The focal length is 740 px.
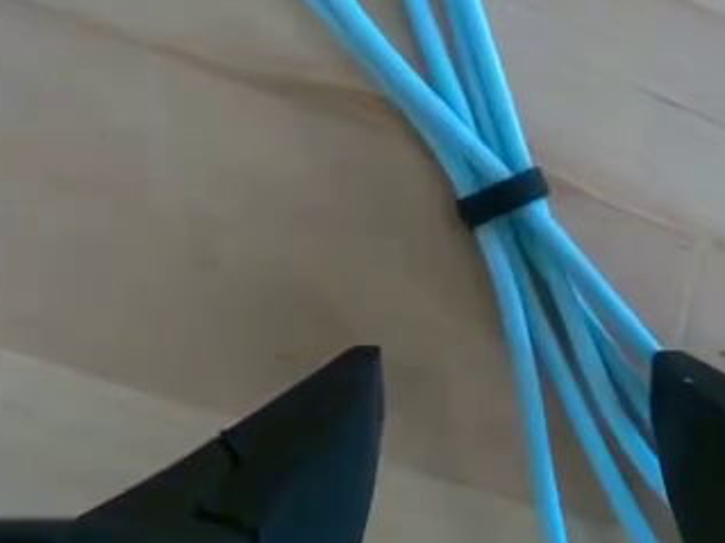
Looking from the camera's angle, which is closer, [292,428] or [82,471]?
[292,428]

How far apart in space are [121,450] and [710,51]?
0.362 feet

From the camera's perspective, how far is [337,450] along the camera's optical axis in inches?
3.13

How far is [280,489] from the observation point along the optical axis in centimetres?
6.5

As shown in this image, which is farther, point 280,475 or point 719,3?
point 719,3

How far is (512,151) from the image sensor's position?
108 mm

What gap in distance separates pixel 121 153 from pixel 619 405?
0.276ft

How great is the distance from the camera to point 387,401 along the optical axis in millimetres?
113

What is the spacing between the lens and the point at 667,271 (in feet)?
0.373

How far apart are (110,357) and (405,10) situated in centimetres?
6.8

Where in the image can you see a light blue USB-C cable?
(494, 171)

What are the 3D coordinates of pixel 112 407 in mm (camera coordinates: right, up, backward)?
(-36, -20, -113)

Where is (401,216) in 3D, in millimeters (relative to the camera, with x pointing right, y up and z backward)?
(6, 8, -113)

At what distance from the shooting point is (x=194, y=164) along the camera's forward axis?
0.366 feet

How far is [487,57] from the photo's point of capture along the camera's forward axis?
108mm

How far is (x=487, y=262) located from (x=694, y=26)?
51 millimetres

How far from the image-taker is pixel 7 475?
11.3 cm
